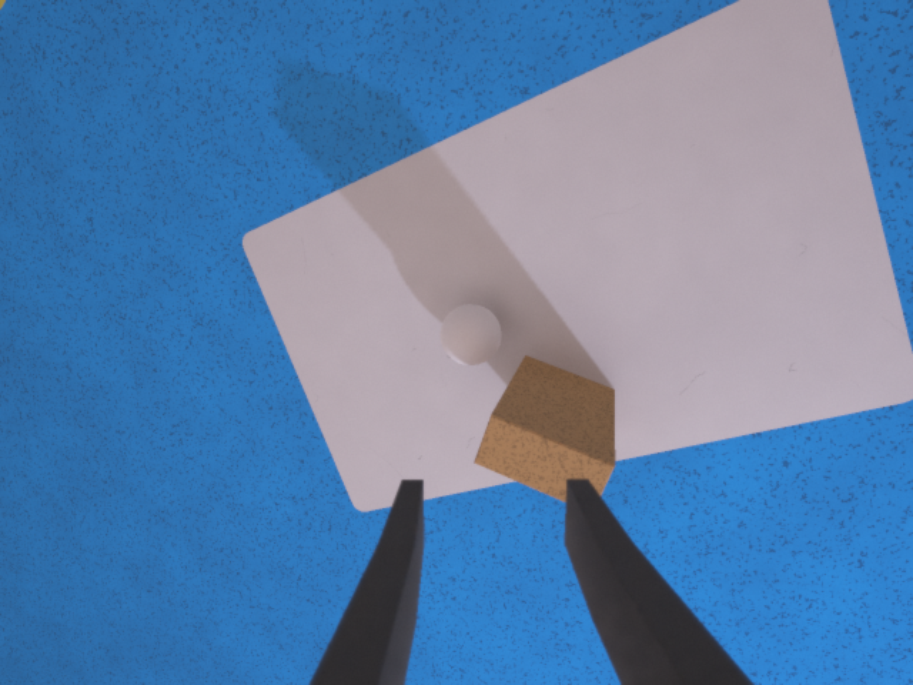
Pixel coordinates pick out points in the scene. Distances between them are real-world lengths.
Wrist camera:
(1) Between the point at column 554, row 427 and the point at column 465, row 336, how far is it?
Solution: about 8.7 cm
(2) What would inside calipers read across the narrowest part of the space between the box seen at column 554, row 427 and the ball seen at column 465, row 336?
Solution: about 1.7 cm
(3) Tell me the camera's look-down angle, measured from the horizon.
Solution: about 68 degrees
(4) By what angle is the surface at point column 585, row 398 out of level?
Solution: about 90 degrees
